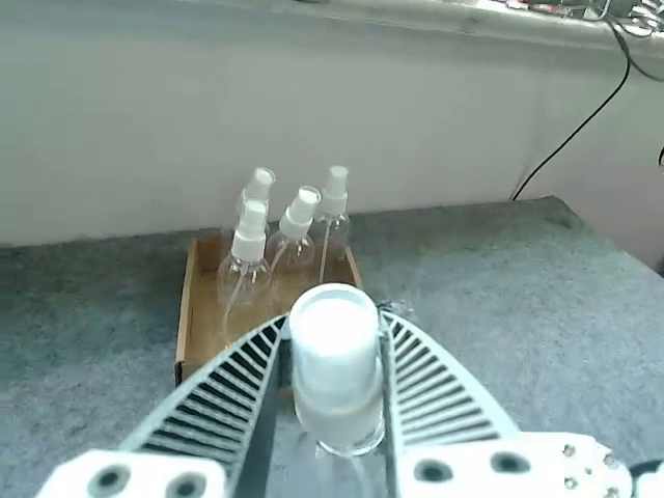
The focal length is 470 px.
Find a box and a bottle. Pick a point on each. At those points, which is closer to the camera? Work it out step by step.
Box: at (197, 334), depth ≈ 38.9 cm
Bottle: at (243, 274), depth ≈ 33.0 cm
Depths: 33.0 < 38.9
Closer: bottle
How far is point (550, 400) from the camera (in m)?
0.408
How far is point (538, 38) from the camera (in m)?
0.525
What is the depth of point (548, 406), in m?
0.404
